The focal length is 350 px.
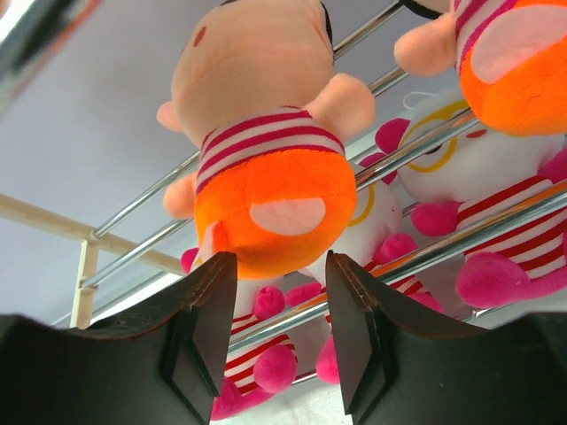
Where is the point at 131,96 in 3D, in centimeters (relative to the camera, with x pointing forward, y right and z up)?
(34.9, -15.1, 11.6)

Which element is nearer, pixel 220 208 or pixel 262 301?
pixel 220 208

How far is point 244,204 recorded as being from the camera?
0.147 m

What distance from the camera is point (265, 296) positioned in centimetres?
33.7

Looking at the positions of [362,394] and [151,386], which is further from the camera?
[362,394]

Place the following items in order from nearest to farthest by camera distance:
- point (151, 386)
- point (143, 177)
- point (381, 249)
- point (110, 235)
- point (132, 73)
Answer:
point (151, 386) → point (381, 249) → point (132, 73) → point (110, 235) → point (143, 177)

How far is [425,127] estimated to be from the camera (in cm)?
27.7

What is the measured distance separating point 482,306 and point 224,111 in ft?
0.698

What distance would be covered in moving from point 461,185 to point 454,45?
138 millimetres

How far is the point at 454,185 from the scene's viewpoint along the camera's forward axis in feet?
0.850

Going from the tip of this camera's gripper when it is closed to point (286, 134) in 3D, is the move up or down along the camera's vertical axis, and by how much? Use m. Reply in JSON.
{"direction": "up", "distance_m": 0.053}

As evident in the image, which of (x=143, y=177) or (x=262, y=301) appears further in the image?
(x=143, y=177)

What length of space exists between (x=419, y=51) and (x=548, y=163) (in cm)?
17.0

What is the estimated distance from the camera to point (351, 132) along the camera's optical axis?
0.168 metres

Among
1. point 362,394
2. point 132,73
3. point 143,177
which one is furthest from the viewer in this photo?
point 143,177

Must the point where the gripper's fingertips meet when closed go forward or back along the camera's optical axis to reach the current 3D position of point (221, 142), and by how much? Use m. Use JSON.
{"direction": "forward", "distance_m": 0.022}

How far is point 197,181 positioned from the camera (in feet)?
0.580

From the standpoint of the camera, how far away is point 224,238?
0.151 meters

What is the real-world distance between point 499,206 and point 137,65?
32.7 centimetres

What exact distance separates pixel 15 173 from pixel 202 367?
16.47 inches

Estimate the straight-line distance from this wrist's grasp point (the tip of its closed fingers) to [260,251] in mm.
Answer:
8

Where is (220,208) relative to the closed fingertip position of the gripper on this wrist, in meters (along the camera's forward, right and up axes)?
(0.003, -0.024, 0.020)

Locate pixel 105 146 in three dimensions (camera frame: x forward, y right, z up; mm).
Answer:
(391, -199, 73)

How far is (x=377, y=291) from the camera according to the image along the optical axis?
0.309 feet

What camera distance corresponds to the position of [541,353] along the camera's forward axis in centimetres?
3.0

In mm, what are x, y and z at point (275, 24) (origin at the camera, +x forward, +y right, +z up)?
(177, -3, 95)
